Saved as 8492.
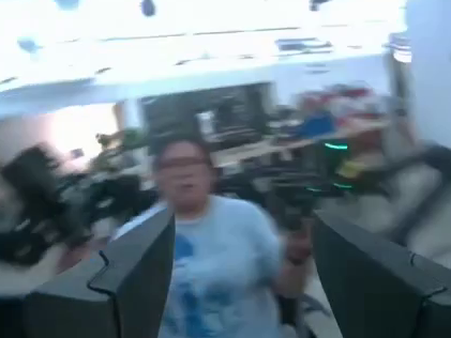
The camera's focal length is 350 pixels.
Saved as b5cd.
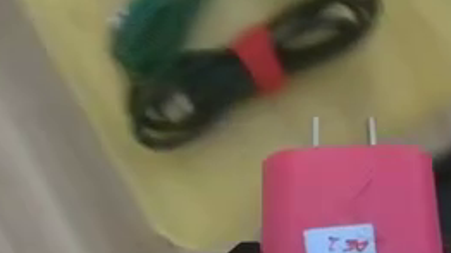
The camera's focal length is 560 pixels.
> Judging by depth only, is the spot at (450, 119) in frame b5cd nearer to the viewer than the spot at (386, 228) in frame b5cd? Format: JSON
{"value": false}
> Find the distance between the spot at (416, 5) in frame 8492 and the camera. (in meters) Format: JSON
{"value_m": 2.88}
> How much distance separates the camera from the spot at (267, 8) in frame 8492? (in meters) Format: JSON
{"value_m": 3.06}
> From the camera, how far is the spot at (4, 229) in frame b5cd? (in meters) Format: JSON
{"value_m": 0.26}
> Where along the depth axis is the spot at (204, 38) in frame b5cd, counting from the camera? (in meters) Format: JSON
{"value_m": 0.29}
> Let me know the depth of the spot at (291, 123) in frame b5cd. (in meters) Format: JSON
{"value_m": 0.28}
